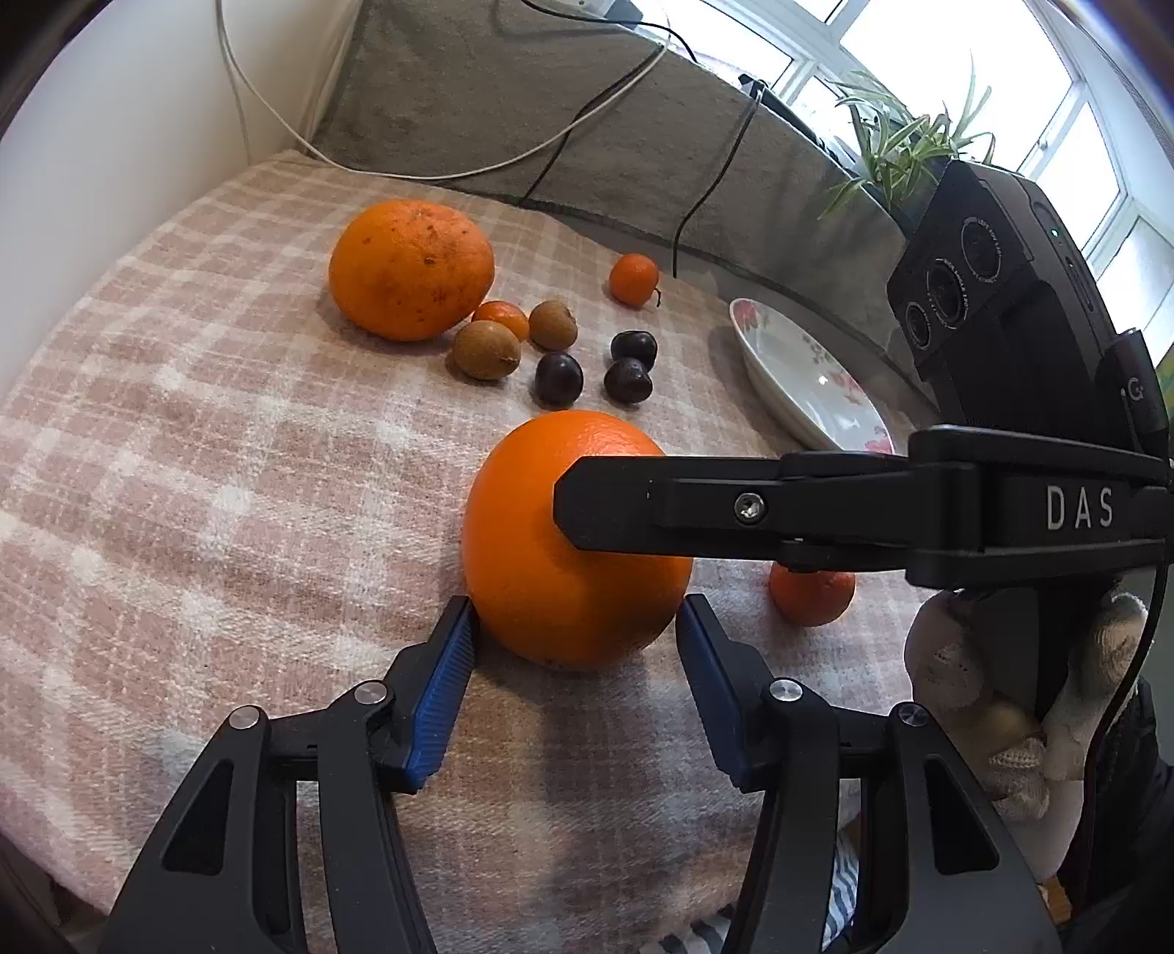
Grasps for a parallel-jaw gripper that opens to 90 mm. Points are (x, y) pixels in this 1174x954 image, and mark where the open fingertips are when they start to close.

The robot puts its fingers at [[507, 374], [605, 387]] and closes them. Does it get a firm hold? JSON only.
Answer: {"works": false, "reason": "blocked"}

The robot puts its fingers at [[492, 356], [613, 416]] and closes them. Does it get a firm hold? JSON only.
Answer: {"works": false, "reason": "blocked"}

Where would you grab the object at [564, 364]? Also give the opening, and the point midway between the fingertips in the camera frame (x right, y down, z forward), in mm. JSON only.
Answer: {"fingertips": [[558, 418], [560, 349]], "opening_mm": 51, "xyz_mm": [-9, -49, 205]}

